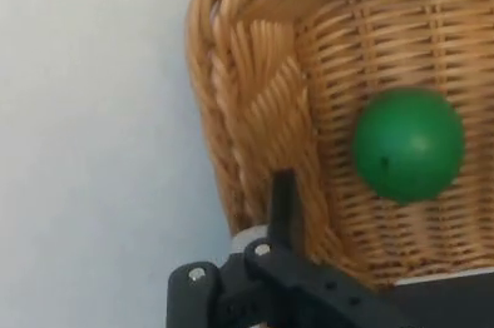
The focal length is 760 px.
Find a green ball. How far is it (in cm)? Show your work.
Position in the image: (408, 147)
Opposite edges: (408, 88), (408, 202)
Span in the image = 202 − 88 = 114 px
True span ≈ 4.3 cm
Distance = focal length × true span ÷ span in the image = 760 × 4.3 ÷ 114 = 28.7 cm
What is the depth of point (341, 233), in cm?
35.1
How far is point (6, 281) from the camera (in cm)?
40.4
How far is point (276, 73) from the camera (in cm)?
28.7
